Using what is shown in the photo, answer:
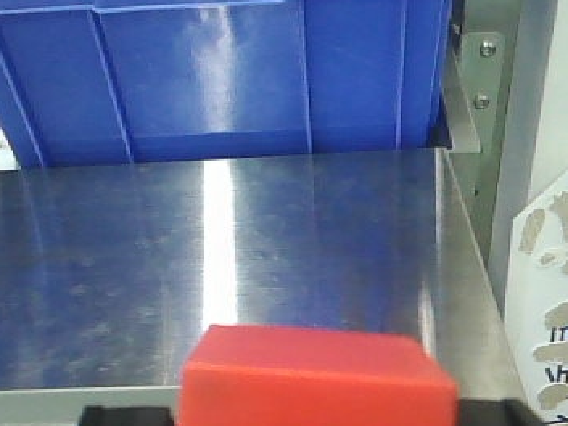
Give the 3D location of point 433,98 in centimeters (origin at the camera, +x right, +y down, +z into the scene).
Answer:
(11.0, -8.4, 58.6)

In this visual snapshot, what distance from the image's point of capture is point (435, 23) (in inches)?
21.01

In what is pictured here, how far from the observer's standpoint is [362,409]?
0.09 m

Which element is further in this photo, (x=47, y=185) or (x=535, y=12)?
(x=535, y=12)

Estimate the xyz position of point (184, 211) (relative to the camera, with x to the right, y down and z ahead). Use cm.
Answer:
(-6.8, -0.1, 54.8)

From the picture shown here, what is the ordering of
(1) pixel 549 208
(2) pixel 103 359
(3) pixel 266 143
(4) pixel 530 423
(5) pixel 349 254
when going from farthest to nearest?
(1) pixel 549 208, (3) pixel 266 143, (5) pixel 349 254, (2) pixel 103 359, (4) pixel 530 423

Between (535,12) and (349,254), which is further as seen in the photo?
(535,12)

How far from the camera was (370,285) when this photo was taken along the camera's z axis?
471 millimetres

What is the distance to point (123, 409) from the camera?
10.7 centimetres

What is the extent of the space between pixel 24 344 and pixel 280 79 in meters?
0.25

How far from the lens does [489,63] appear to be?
0.70 m

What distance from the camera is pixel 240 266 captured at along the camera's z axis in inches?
19.51

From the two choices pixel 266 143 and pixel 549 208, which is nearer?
pixel 266 143

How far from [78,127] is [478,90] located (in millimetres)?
353

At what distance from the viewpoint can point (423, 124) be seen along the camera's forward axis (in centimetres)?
59.7

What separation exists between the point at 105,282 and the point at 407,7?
0.26 meters

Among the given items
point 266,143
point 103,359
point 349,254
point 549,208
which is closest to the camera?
point 103,359

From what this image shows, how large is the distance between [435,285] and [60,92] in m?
0.29

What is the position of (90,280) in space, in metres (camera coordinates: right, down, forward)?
(-0.118, 0.042, 0.492)

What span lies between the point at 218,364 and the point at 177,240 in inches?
16.98

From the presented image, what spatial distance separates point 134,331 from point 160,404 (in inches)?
2.58

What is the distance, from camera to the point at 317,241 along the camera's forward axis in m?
0.51

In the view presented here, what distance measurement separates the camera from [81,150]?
1.992 feet
